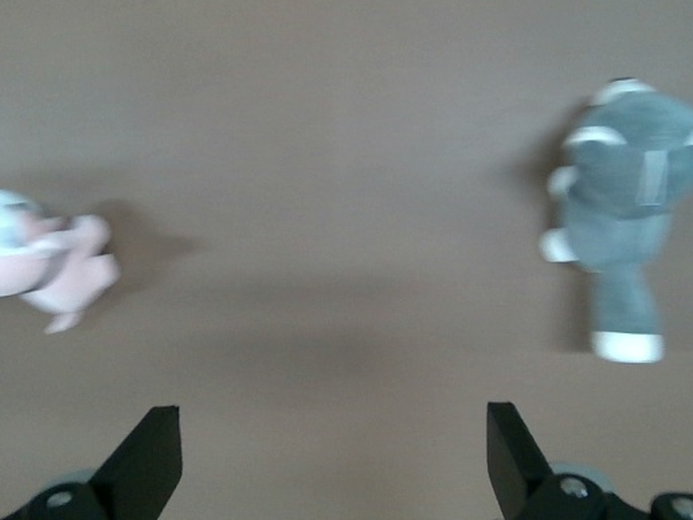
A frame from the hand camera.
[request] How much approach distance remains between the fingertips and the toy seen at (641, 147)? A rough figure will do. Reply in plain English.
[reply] Moving straight along its axis, the tool tip reaches the level of the toy seen at (641, 147) after 0.29 metres.
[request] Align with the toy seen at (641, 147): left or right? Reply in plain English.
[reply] The lateral correction needed for the toy seen at (641, 147) is to the right.
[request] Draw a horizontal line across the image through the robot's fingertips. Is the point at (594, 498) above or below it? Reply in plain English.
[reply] In the image, the point at (594, 498) is below the robot's fingertips.
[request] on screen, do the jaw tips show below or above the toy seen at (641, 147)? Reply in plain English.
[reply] The jaw tips appear below the toy seen at (641, 147) in the image.
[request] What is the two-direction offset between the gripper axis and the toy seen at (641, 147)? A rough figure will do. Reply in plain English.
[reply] The sideways and vertical offset from the gripper's axis to the toy seen at (641, 147) is 0.25 metres right and 0.09 metres up.
